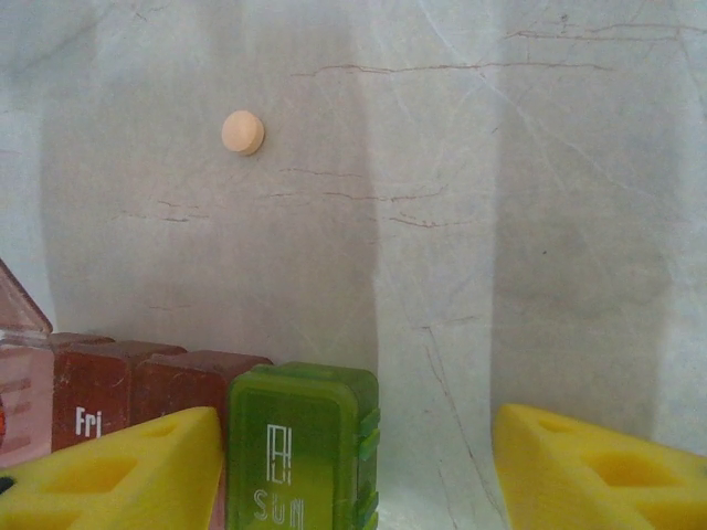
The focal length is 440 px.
Question: In which vertical direction within the image would the gripper move away from the pale round pill at pixel (243, 133)?
Answer: down

Question: To get to the containers at pixel (199, 381), what vertical direction in the photo does the pale round pill at pixel (243, 133) need to move in?
Answer: down

Question: The containers at pixel (199, 381) left of the hand? Reply YES or NO.
Answer: YES

Question: State whether the gripper appears to the left or right of the pale round pill at pixel (243, 133) in the photo.
Answer: right

Question: Would advancing the gripper 10 centimetres along its pointing direction leave the fingertips short of the point level with the pale round pill at pixel (243, 133)? Reply YES or NO.
Answer: NO

